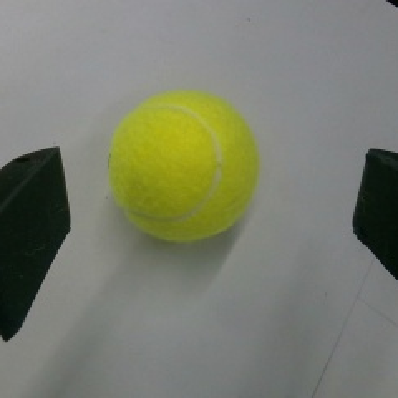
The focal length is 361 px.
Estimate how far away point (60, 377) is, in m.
0.148
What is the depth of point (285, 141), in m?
0.222
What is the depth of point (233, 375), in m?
0.162
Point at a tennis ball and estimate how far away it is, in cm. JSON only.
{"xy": [185, 166], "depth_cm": 13.2}
